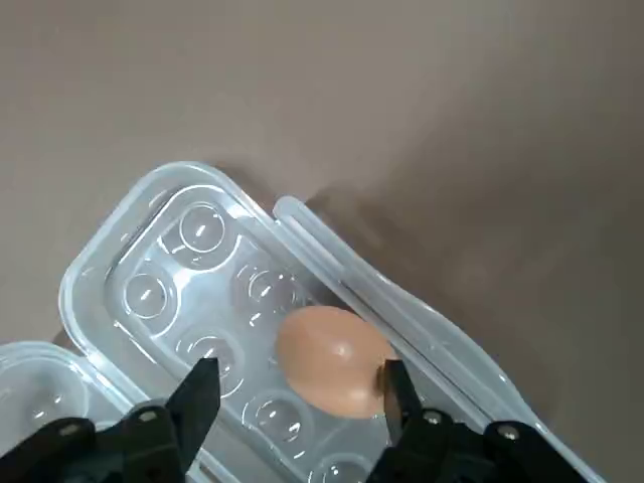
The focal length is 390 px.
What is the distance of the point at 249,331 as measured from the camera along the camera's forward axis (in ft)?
0.658

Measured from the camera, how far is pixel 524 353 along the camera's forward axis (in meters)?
0.189

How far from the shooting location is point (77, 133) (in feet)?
0.654

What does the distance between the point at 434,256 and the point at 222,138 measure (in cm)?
11.9

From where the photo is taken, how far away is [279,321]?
0.651 ft

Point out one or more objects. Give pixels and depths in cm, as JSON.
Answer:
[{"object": "carton egg", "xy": [332, 361], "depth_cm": 16.1}]

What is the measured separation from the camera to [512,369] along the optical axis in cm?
19.0

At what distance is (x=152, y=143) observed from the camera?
0.645ft

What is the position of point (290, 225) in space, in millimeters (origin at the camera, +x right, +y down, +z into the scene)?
(-15, -9, 172)

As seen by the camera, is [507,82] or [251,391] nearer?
[507,82]

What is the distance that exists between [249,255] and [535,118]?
0.497ft

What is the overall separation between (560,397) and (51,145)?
28.7 cm

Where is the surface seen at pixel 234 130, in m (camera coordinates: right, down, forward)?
(-0.044, -0.058, 0.192)

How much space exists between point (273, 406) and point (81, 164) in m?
0.160

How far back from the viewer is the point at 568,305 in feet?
0.609

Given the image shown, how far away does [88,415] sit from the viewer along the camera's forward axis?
199mm
